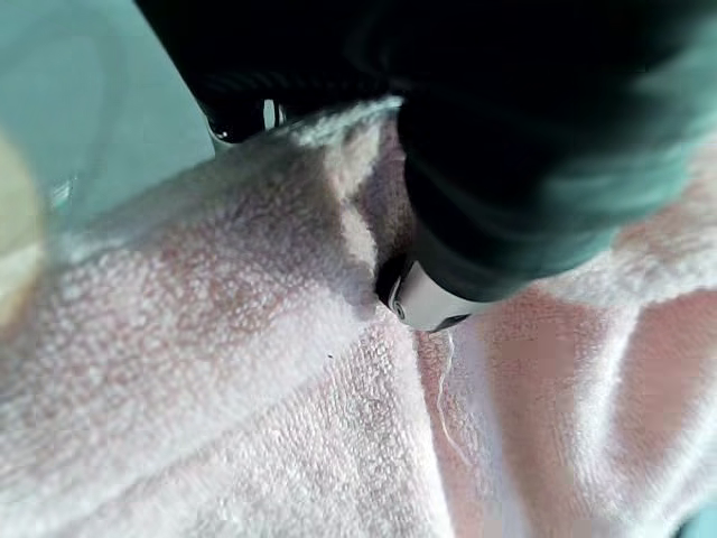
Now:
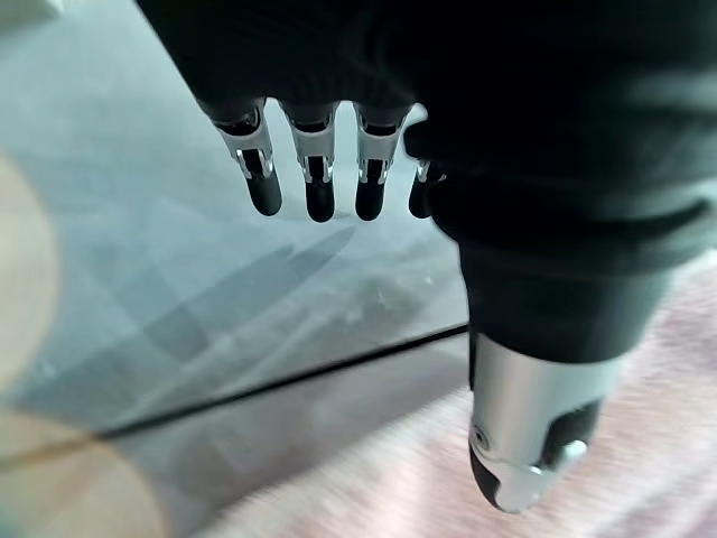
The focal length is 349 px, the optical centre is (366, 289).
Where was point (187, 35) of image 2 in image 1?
on the gripper
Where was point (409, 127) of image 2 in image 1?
on the gripper
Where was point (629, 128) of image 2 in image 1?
on the gripper
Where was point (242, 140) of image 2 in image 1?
moved
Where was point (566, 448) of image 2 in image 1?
moved
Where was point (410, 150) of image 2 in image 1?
on the gripper
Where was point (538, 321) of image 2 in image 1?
on the gripper
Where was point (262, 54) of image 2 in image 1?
on the gripper
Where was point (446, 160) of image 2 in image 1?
on the gripper
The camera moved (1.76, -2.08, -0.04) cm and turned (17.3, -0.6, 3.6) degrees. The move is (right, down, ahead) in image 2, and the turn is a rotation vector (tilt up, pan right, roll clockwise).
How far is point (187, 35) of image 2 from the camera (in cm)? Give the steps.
Same point in image 1: it moves with the camera, so can't triangulate
Depth ≈ 6.7 cm
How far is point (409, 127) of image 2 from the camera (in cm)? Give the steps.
Same point in image 1: it moves with the camera, so can't triangulate
Depth ≈ 6.3 cm
